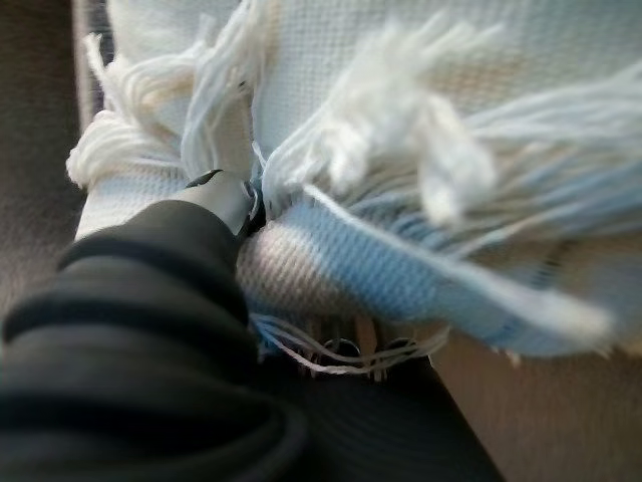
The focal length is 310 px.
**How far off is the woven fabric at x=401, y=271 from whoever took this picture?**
About 7.5 cm

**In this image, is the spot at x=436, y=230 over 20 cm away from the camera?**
Nope

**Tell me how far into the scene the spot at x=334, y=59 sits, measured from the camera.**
About 8.1 cm

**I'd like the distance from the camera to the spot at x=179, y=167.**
About 11.4 cm

